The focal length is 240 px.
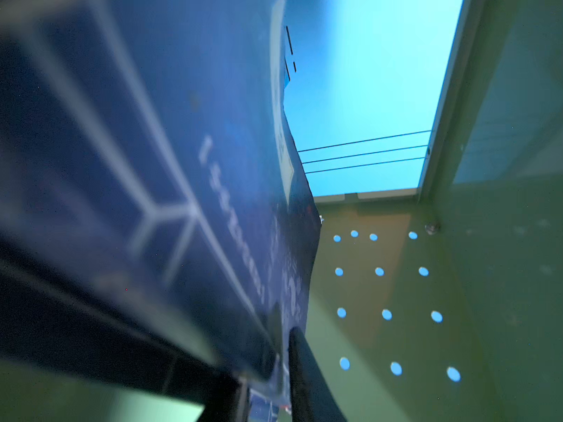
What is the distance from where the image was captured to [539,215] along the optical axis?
0.104 metres

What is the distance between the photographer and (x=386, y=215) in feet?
0.712

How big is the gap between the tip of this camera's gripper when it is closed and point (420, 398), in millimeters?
108

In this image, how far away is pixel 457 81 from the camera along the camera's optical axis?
0.140 metres

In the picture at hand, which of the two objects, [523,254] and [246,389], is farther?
[523,254]

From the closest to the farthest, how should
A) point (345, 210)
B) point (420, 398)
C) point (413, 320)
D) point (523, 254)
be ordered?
point (523, 254) < point (420, 398) < point (413, 320) < point (345, 210)

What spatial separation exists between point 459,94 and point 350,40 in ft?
0.728

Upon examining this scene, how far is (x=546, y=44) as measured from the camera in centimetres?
9.3

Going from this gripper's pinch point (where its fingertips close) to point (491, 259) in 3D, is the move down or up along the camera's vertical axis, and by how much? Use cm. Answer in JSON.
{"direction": "up", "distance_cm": 2.4}

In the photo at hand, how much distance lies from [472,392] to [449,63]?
0.174 meters

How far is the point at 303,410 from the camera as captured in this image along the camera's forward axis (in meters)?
0.066

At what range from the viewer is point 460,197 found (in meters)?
0.163

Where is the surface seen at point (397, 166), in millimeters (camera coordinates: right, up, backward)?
(247, 90, -521)

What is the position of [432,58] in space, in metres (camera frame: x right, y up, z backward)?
(0.204, 0.194, -0.328)

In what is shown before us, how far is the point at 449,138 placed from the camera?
0.535 ft

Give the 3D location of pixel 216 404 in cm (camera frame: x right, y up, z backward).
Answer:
(-1.7, -4.7, -6.2)

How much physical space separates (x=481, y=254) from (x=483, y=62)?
0.325 ft

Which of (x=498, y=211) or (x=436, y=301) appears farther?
(x=436, y=301)

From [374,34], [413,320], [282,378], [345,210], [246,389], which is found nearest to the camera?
[246,389]

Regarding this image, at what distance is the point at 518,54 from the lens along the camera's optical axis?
4.14 inches

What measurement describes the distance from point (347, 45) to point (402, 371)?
1.117 ft

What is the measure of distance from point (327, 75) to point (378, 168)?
0.819 feet

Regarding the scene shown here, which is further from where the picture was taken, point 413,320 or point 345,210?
point 345,210

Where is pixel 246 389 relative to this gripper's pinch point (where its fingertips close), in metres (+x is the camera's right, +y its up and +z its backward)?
(-0.005, 0.002, 0.027)

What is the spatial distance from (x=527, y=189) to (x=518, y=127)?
0.086 ft

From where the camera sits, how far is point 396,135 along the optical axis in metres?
0.448

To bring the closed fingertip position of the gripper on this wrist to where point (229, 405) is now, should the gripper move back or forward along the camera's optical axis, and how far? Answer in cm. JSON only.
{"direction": "back", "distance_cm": 3.3}
